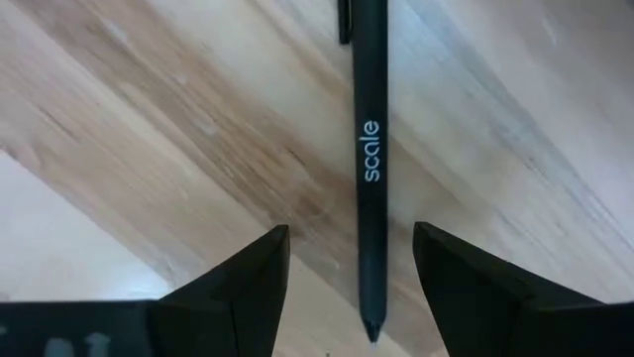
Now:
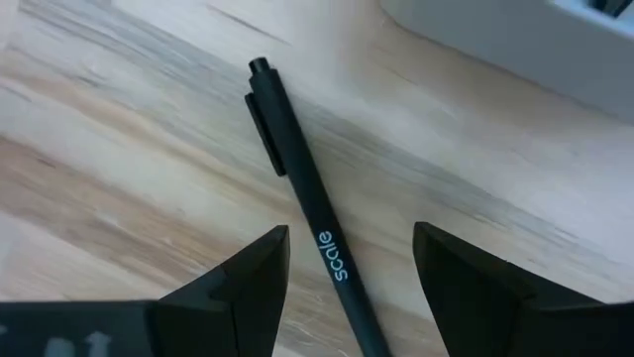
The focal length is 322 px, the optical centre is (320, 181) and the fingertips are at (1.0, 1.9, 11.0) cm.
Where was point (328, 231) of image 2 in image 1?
[376, 122]
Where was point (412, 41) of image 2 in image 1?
out of view
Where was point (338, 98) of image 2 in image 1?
out of view
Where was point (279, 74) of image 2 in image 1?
out of view
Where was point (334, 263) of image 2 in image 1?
[369, 160]
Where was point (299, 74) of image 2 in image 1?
out of view
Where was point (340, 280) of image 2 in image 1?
[369, 180]
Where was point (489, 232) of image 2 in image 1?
[532, 183]
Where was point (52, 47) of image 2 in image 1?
out of view
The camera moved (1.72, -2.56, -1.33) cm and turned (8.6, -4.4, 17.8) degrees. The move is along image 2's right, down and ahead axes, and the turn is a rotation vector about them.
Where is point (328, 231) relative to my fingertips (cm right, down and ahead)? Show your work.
Match in image 1: (376, 122)
Lens distortion: small
Corrected for the turn = (376, 122) rotated by (-8.6, 4.4, -17.8) degrees = (387, 152)
Disparity in y = 152 - 231 = -79 px
Pixels from centre = 152 - 181 = -29 px
Depth = (focal length * move down - pixels from centre * move ahead) / disparity = (322 * (-2.56) - (-29) * (-1.33)) / (-79) = (-824.32 - 38.57) / (-79) = -862.89 / (-79) = 10.9 cm
Right of the camera = (x - centre x) * depth / focal length = (328 - 320) * 10.9 / 322 = 0.3 cm
Down from the camera = (y - centre y) * depth / focal length = (231 - 181) * 10.9 / 322 = 1.7 cm
From the fingertips = (right, down, depth) - fingertips = (0.3, 1.7, 10.9) - (1.0, 1.9, 11.0) = (-0.7, -0.2, -0.1) cm
Is that point where the fingertips would close? yes
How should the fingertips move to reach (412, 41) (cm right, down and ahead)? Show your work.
Match in image 1: out of view, so can't triangulate
Depth ~ 10.7 cm
Right of the camera = (x - centre x) * depth / focal length = (412 - 320) * 10.7 / 322 = 3.1 cm
Down from the camera = (y - centre y) * depth / focal length = (41 - 181) * 10.7 / 322 = -4.7 cm
From the fingertips = (right, down, depth) - fingertips = (3.1, -4.7, 10.7) - (1.0, 1.9, 11.0) = (2.1, -6.6, -0.3) cm
Is that point where the fingertips would close? no
